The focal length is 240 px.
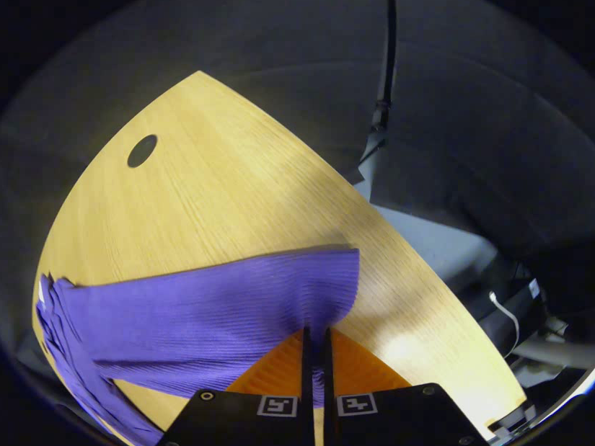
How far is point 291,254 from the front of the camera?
153 mm

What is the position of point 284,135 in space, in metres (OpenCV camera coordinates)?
(-0.012, -0.087, 0.189)

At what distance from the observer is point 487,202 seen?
23.26 inches

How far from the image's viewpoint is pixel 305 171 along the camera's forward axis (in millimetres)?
172

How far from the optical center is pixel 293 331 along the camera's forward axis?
0.14 m

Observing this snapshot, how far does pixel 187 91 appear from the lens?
0.863 ft

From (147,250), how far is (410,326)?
229 millimetres

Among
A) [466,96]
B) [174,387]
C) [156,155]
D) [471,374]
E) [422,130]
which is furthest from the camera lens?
[422,130]

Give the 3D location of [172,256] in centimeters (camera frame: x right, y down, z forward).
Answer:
(-10.8, 3.0, 17.6)

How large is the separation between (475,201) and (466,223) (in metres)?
0.14

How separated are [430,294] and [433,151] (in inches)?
25.54

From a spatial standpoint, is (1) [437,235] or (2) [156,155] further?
(1) [437,235]

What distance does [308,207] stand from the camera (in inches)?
6.40

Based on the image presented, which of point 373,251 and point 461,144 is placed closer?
point 373,251

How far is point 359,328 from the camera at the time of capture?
13.4cm

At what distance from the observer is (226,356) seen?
0.14 metres

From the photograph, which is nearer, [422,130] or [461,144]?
[461,144]

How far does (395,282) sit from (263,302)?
0.295 feet

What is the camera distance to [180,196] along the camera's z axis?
191 mm

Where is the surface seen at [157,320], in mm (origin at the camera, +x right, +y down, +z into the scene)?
(-123, 93, 156)

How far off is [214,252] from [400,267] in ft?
0.45

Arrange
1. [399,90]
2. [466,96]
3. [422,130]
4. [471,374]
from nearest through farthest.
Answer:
1. [471,374]
2. [466,96]
3. [399,90]
4. [422,130]

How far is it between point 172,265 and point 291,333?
0.12 metres
